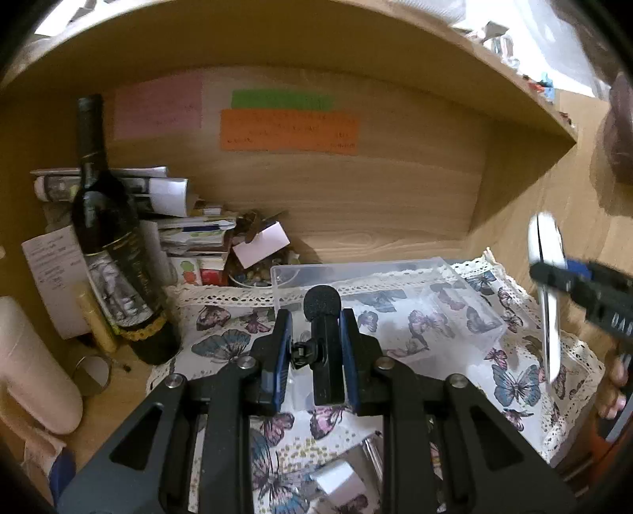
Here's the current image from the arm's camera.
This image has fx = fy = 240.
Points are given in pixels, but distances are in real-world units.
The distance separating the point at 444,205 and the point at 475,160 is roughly 0.127 metres.
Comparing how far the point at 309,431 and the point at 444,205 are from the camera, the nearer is the point at 309,431.
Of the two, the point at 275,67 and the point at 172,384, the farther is the point at 275,67.
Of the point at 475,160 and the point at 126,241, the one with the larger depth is the point at 475,160.
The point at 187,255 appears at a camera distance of 0.249 metres.
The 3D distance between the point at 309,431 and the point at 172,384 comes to 0.178 metres.
